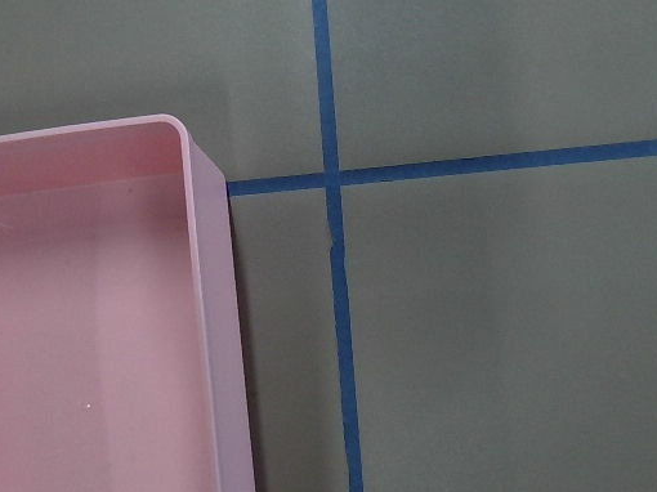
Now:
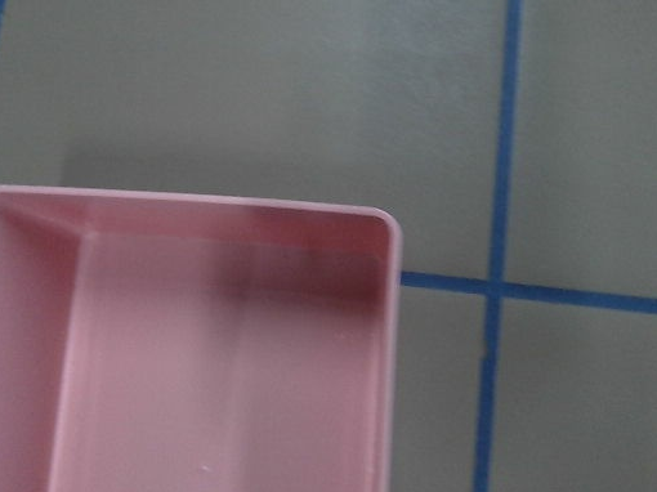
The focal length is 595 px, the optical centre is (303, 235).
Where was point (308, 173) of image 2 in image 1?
[137, 104]
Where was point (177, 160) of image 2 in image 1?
[9, 118]
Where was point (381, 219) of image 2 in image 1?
[169, 124]
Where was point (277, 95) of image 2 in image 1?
[93, 33]
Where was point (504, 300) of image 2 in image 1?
[342, 189]
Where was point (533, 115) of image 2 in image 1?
[342, 1]
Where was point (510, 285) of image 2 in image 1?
[345, 172]
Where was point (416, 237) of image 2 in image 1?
[250, 145]
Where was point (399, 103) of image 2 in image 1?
[212, 16]
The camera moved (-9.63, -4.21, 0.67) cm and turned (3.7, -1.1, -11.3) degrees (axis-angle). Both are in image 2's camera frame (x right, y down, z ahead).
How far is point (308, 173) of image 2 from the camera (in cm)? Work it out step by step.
Match in image 1: (137, 104)
Lens distortion: small
Corrected for the turn = (137, 104) rotated by (-3.7, 1.1, 11.3) degrees = (176, 116)
Shift in x = 176 − 308 = -132 px
Pixels from centre = 176 − 303 = -127 px
Depth = (focal length × move right − pixels from centre × move ahead) ÷ shift = (595 × (-9.63) − (-127) × 0.67) ÷ (-132) = (-5729.85 − (-85.09)) ÷ (-132) = -5644.76 ÷ (-132) = 42.8 cm
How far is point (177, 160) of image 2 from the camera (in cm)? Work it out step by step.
Match in image 1: (9, 118)
Lens distortion: small
Corrected for the turn = (9, 118) rotated by (-3.7, 1.1, 11.3) degrees = (51, 105)
Shift in x = 51 − 177 = -126 px
Pixels from centre = 51 − 303 = -252 px
Depth = (focal length × move right − pixels from centre × move ahead) ÷ shift = (595 × (-9.63) − (-252) × 0.67) ÷ (-126) = (-5729.85 − (-168.84)) ÷ (-126) = -5561.01 ÷ (-126) = 44.1 cm
